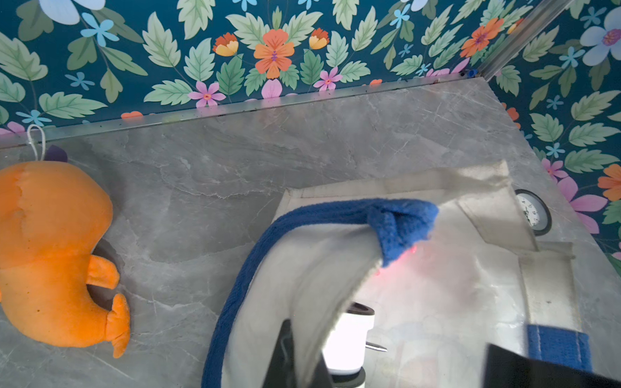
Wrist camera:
Query: What depth does the camera see the point at (57, 323) at? Round it. Answer in a sentence.
Result: Its depth is about 23 centimetres.
Query: Determine whether the point at (569, 187) or the orange plush toy seen at (47, 248) is closer to the camera. Answer in a sentence.
Result: The orange plush toy seen at (47, 248) is in front.
Query: Who is nearer to the camera, the point at (210, 87) or the point at (130, 232)? Answer in a sentence.
Result: That's the point at (130, 232).
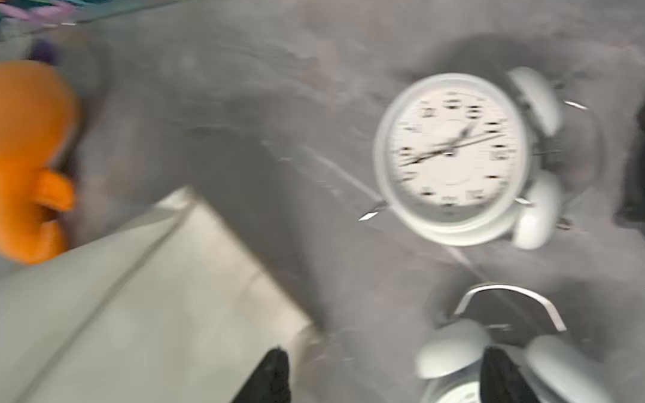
Query: What depth does the camera see the point at (94, 70) at? Round it. Answer in a sentence.
Result: Its depth is about 54 centimetres.
Query: Determine whether the point at (238, 107) or the point at (231, 375) is closer to the camera. Answer in a sentence.
Result: The point at (231, 375) is in front.
Query: Who is nearer to the camera, the point at (84, 219) or the point at (464, 199)? Answer in a sentence.
Result: That's the point at (464, 199).
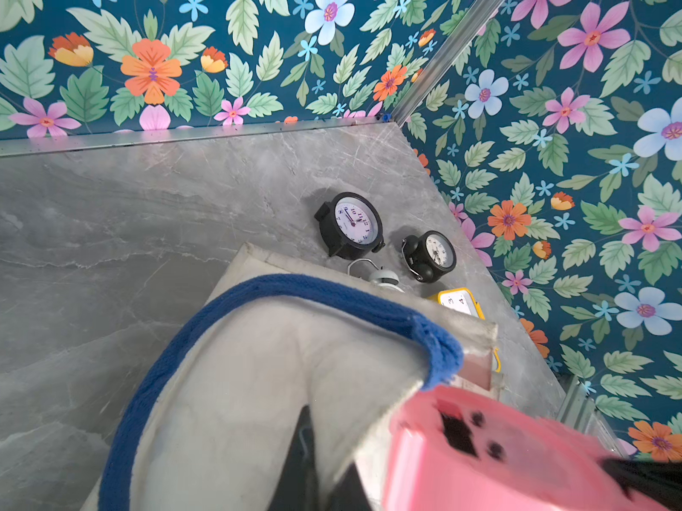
Query: What depth does the camera see the point at (230, 73) at? Round it. Answer in a sentence.
Result: Its depth is about 42 centimetres.
Query: Determine whether the point at (122, 144) or the point at (538, 363) is closer to the camera. Answer in a sentence.
Result: The point at (122, 144) is in front.
Query: Who is nearer to the camera, the point at (105, 152) or the point at (124, 380)? Answer in a sentence.
Result: That's the point at (124, 380).
